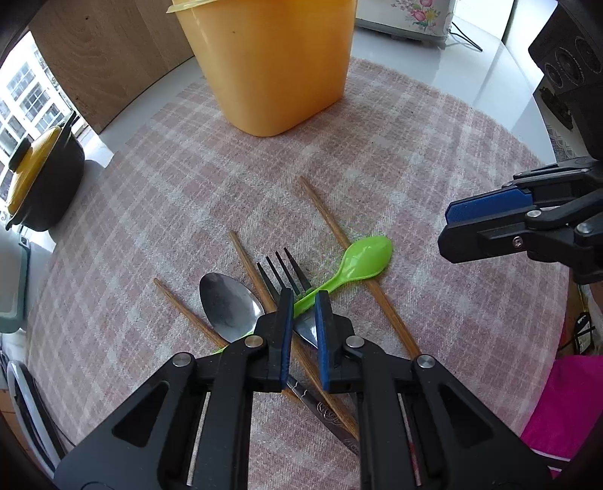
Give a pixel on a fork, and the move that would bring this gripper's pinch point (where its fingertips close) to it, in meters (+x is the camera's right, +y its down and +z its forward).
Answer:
[304, 280], offset (0.001, -0.008, 0.012)

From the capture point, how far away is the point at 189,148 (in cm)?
19.6

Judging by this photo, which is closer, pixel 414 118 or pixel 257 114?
pixel 257 114

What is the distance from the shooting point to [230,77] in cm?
13.1

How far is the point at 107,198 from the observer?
0.184m

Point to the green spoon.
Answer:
[361, 260]

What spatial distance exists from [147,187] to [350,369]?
22.1cm

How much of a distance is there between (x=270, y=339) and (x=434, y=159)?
0.193 meters

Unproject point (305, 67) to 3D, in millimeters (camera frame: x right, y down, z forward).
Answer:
(2, -127, 139)

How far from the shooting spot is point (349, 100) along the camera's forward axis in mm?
209

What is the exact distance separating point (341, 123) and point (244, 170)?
0.099 m

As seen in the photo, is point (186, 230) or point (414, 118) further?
point (414, 118)

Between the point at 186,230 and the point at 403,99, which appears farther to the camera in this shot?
the point at 403,99

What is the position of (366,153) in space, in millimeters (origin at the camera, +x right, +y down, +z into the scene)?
(54, -70, 179)

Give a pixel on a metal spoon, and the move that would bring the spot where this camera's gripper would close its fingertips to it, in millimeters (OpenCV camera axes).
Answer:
[230,305], offset (-43, 6, 1)

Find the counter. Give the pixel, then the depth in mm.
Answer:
(433,75), 240 mm

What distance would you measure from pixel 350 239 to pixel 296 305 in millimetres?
56

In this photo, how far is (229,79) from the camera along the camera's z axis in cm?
13.3

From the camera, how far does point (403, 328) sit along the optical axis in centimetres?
12.7

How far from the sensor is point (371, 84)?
222mm

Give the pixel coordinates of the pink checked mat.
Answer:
[150,211]

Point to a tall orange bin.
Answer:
(271, 64)

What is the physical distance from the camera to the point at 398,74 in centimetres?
22.9
